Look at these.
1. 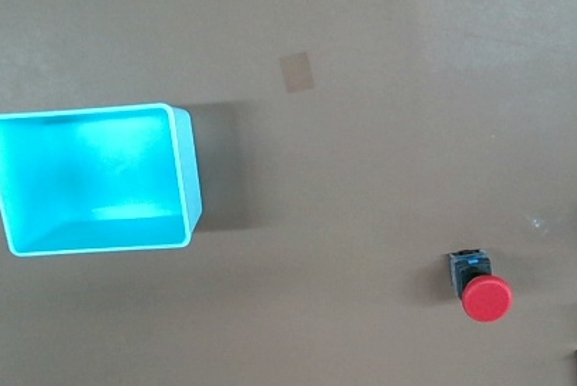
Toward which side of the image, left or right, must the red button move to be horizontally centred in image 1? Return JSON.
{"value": "left"}
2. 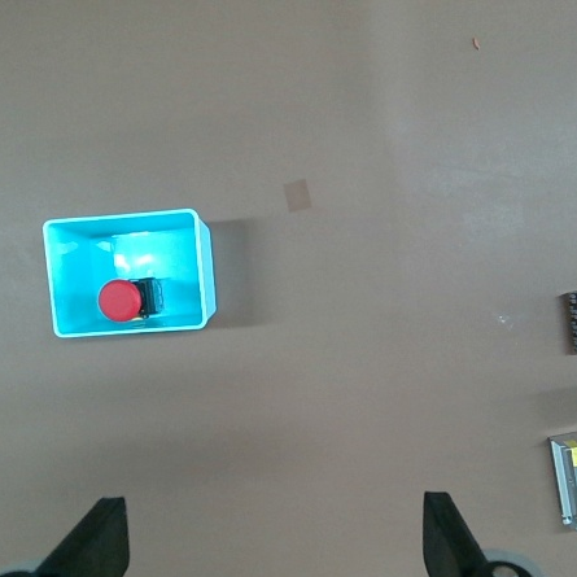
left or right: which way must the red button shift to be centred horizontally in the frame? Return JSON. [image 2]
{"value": "right"}
